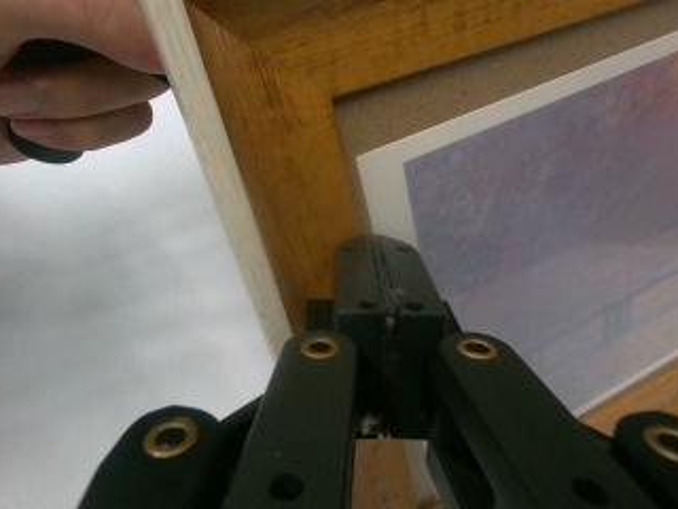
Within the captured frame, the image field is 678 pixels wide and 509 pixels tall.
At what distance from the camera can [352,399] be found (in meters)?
0.06

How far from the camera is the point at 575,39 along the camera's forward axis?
14.5 centimetres

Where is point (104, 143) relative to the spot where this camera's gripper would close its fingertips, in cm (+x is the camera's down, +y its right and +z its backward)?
(-4.6, -8.8, -4.8)

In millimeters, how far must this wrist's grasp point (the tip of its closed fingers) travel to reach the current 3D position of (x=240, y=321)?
150

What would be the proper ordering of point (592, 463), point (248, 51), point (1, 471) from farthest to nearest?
point (1, 471), point (248, 51), point (592, 463)

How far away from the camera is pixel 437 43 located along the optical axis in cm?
12.7

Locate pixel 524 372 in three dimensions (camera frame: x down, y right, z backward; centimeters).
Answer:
(1.7, 2.6, -6.6)

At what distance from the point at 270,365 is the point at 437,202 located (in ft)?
0.45

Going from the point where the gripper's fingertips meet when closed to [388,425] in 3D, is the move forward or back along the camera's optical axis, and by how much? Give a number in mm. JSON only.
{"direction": "back", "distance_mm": 30}

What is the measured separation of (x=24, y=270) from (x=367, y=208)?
0.26 meters

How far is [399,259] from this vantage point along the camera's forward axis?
9.7cm

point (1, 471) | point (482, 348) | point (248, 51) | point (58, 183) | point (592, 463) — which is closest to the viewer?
point (592, 463)

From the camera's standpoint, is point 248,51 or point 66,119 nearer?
point 248,51

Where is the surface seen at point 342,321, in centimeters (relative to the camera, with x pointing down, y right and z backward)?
(1.1, 0.0, -7.7)

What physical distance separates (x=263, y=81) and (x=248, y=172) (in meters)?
0.03

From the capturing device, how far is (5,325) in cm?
24.9

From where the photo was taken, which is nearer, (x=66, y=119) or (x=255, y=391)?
(x=66, y=119)

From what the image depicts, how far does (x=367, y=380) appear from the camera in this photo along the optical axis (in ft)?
0.26

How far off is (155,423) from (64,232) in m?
0.28

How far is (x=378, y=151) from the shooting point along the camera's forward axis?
0.11 metres

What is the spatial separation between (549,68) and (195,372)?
0.20 meters

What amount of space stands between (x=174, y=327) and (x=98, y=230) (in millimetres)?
99

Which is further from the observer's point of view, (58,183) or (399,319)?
(58,183)

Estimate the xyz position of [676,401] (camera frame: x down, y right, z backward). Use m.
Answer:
(0.064, 0.148, -0.204)

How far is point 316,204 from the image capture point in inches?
3.90

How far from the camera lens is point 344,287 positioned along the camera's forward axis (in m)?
0.09

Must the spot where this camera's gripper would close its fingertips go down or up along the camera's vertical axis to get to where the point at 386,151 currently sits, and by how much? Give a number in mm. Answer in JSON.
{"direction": "up", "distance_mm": 32}
